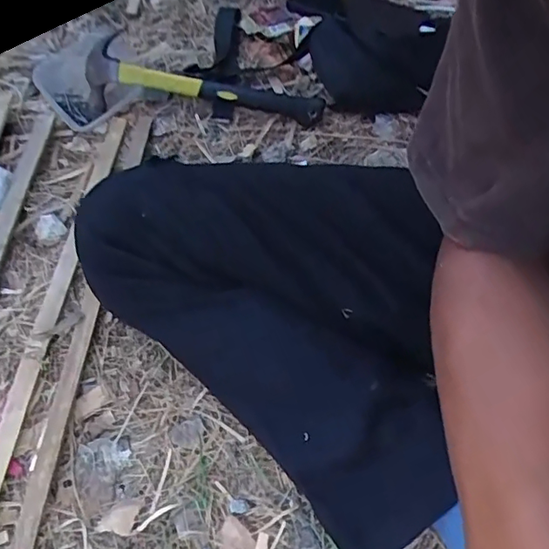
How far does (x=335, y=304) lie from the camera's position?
0.425 meters

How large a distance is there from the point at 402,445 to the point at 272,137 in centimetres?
37.2

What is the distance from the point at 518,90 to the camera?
24.0 centimetres

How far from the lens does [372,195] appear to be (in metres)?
0.459

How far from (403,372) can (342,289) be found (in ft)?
0.259

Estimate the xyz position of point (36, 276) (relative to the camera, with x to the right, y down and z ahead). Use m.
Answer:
(-0.234, 0.002, 0.540)

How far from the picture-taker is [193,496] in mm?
453

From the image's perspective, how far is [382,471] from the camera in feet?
1.377

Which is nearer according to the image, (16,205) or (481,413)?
(481,413)

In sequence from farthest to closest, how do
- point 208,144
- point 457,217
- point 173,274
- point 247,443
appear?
point 208,144
point 247,443
point 173,274
point 457,217

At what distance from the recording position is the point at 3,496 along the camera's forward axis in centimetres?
45.7

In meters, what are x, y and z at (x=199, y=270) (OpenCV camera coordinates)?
(-0.057, -0.003, 0.417)

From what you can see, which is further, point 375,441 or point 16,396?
point 16,396

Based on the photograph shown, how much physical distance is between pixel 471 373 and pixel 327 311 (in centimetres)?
17.3

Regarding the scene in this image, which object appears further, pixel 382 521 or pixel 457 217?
pixel 382 521

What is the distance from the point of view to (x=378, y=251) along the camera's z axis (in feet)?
1.470

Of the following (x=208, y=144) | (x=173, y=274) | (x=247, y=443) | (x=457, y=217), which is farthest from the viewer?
(x=208, y=144)

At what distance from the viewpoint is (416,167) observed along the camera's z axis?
337 millimetres

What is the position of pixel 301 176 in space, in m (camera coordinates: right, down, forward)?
(0.022, -0.082, 0.458)

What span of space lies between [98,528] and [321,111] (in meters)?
0.479

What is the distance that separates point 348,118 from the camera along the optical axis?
2.117ft

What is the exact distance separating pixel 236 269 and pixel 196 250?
0.034m

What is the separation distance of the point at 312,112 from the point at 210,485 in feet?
1.354
